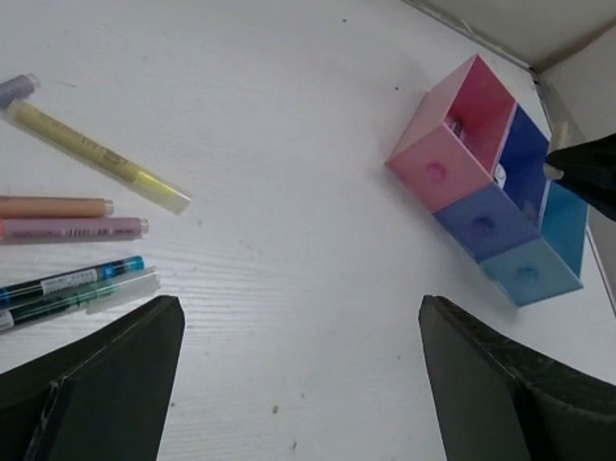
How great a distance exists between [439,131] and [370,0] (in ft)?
0.818

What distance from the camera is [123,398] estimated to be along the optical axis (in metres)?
0.104

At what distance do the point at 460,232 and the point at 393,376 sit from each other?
0.609 feet

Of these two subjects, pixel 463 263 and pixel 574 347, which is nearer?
pixel 463 263

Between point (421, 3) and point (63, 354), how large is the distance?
0.721 meters

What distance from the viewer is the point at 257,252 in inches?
14.81

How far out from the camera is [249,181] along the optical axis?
15.68 inches

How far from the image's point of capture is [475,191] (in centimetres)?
48.3

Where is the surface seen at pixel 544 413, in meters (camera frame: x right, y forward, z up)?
(0.032, 0.067, -0.024)

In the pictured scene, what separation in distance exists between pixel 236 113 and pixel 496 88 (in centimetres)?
31.9

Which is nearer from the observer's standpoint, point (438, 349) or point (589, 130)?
point (438, 349)

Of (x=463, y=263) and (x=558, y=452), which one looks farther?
(x=463, y=263)

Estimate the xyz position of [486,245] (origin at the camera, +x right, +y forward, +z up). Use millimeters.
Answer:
(183, 519, -16)

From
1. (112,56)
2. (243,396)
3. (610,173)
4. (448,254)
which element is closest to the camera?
(243,396)

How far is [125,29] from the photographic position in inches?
15.14

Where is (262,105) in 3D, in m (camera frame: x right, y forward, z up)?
(-0.038, 0.439, 0.105)

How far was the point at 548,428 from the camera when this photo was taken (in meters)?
0.065

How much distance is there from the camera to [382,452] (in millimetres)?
372

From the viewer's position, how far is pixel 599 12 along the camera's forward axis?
0.800 m

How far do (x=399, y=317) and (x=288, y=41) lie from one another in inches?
11.01

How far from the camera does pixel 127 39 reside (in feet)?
1.255

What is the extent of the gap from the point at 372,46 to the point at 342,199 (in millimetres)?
226

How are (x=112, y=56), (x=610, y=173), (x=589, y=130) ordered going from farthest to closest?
1. (x=589, y=130)
2. (x=610, y=173)
3. (x=112, y=56)
